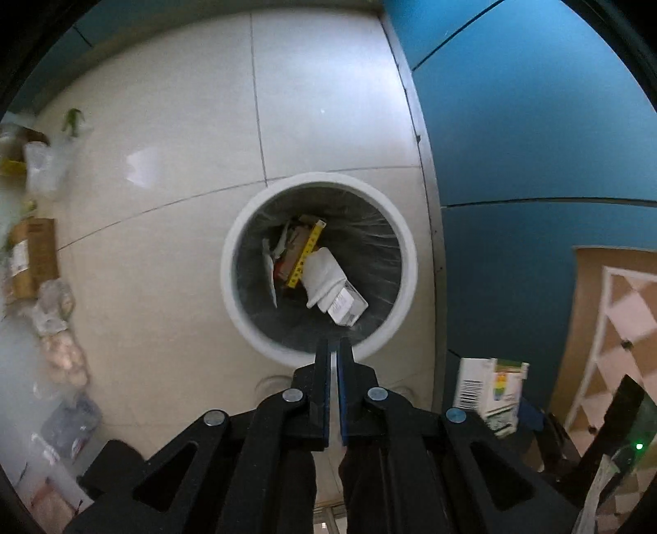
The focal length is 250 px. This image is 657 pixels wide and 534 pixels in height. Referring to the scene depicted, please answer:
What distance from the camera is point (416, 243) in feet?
1.999

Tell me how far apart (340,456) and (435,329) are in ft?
1.788

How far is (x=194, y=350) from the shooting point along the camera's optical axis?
1.726 feet

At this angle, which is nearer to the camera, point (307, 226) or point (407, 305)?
point (407, 305)

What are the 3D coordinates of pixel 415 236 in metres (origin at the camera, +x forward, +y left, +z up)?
(0.605, -0.221, 0.105)

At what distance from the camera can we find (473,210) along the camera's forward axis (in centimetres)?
38.3

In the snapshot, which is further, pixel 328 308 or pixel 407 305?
pixel 328 308

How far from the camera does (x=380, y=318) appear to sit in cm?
35.0

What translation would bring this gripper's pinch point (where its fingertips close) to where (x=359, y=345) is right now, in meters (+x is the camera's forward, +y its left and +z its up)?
(0.205, -0.042, -0.059)

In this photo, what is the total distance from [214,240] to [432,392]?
2.661 feet

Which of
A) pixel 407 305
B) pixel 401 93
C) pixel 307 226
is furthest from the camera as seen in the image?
pixel 401 93

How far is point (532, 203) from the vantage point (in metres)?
0.258

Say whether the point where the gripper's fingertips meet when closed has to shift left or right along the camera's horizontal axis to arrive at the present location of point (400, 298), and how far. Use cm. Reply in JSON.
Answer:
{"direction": "right", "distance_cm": 9.8}

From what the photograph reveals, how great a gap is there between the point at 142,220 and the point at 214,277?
0.230m

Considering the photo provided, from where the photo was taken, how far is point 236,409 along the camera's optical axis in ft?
1.903

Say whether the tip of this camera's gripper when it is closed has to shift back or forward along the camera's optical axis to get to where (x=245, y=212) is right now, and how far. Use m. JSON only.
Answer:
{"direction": "forward", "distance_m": 0.148}

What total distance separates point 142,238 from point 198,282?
0.177 metres

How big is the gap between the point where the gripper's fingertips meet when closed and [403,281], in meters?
0.228

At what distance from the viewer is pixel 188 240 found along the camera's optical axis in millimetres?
482

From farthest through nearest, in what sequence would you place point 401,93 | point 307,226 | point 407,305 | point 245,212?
1. point 401,93
2. point 307,226
3. point 407,305
4. point 245,212

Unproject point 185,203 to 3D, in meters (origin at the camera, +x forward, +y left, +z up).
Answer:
(0.464, 0.314, 0.163)

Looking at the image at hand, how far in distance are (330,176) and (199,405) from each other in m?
0.650

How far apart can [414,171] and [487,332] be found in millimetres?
420

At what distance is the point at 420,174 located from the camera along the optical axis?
0.576 meters

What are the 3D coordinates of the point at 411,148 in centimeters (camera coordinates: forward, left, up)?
(55.7, -21.3, 33.1)

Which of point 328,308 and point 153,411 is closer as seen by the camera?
point 328,308

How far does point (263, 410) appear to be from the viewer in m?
0.072
